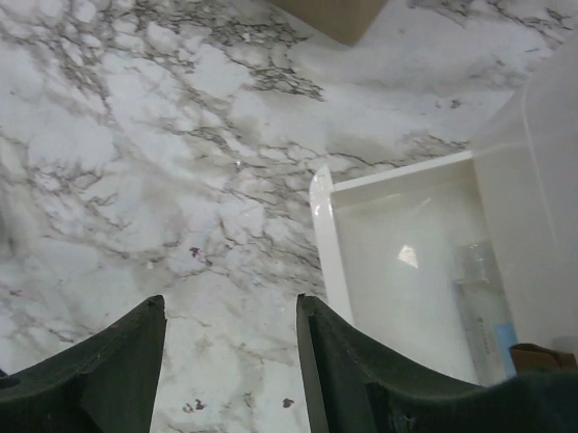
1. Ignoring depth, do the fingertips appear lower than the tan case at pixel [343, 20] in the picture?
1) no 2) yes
2
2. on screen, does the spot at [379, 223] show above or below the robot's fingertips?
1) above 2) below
1
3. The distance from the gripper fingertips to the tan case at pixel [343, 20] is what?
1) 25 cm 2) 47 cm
1
